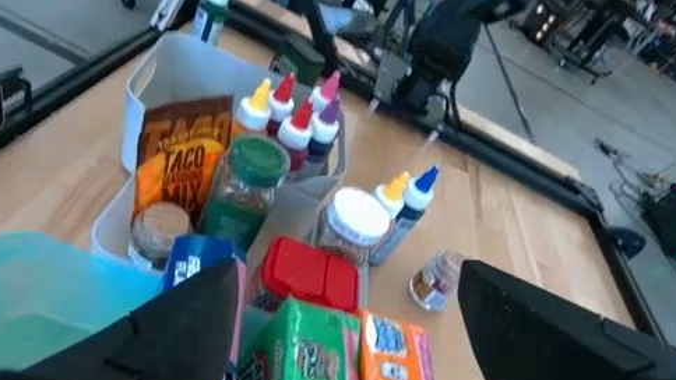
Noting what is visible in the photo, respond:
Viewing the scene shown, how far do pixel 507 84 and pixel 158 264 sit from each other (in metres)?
4.328

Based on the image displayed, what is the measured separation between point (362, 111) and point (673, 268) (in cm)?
322.0

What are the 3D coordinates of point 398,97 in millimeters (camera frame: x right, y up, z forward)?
(95, 146, 729)

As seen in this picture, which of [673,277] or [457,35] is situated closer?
[457,35]

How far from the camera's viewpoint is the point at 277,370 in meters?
0.203

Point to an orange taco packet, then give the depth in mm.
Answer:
[175, 148], 308 mm

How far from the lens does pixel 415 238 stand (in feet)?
1.715

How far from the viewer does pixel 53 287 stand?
0.857 feet

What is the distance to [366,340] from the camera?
0.732 feet

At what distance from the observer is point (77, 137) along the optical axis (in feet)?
1.304

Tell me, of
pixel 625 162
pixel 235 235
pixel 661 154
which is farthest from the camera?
pixel 661 154

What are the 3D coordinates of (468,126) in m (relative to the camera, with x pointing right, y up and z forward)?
(0.220, 0.107, 0.787)

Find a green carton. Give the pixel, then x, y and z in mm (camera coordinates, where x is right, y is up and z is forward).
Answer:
(312, 372), at (-11, -79, 193)

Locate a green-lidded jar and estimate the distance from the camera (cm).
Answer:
(246, 176), 30.3 cm

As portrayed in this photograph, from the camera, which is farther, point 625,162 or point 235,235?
point 625,162

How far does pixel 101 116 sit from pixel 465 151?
543 mm

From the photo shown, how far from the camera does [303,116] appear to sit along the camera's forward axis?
1.239ft

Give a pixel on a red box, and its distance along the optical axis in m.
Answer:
[312, 274], 0.294 m

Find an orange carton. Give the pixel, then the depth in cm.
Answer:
(397, 368), 21.4 cm

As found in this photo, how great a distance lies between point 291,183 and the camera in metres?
0.405

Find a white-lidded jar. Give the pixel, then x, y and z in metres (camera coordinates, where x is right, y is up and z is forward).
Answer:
[354,222], at (0.011, -0.023, 0.315)

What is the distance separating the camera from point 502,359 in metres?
0.088

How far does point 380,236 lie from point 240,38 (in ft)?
1.586
